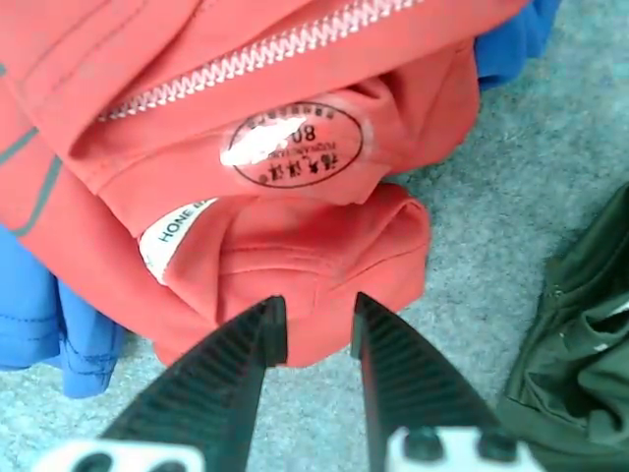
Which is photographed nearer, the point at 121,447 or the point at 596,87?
the point at 121,447

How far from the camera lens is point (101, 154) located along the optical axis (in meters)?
0.103

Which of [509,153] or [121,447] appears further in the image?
[509,153]

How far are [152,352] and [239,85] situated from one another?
0.397 feet

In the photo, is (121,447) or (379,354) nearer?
(121,447)

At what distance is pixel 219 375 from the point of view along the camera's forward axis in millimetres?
97

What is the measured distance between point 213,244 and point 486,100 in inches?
3.71

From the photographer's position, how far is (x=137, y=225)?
0.390ft

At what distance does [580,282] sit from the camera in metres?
0.170

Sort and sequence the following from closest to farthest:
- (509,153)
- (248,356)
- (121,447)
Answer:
(121,447) < (248,356) < (509,153)

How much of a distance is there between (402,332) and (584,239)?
9.3 cm

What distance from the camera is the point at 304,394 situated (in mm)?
187

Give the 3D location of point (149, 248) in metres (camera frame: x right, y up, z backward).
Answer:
(-0.042, -0.004, -0.121)

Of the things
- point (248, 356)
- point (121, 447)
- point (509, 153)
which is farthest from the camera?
point (509, 153)

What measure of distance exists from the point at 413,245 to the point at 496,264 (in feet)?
0.150

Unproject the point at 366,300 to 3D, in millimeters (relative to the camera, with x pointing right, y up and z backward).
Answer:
(18, -20, -131)

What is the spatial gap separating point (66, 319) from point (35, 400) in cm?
5.8

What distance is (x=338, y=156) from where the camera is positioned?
0.343ft

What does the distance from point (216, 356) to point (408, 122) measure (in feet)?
0.235

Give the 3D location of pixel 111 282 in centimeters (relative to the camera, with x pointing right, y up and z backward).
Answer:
(-5.5, -1.4, -12.7)

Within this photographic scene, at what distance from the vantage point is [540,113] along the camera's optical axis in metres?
0.140

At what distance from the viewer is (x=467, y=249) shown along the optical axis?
165 mm

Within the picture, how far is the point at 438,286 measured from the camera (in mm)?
173
